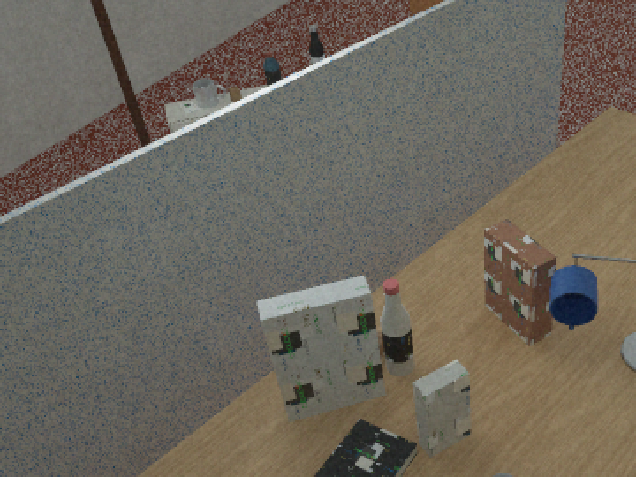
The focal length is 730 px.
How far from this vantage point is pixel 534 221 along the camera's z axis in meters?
1.859

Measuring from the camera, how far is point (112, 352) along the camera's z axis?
1.544 meters

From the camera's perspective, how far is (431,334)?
1.594m

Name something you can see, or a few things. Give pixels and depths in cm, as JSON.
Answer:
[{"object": "book", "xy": [359, 476], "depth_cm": 130.9}, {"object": "mug", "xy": [573, 304], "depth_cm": 138.8}, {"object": "box", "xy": [324, 347], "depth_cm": 136.7}]

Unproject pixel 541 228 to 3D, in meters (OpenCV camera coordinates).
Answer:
(0.579, -0.026, 1.831)

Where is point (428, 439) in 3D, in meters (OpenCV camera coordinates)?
(0.202, 0.365, 1.305)

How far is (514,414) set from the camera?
1.383 m

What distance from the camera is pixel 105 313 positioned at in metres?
1.499

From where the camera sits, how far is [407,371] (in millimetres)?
1508

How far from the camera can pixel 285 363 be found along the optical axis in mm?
1371

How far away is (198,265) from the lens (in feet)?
5.294

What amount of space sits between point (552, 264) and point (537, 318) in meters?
0.138
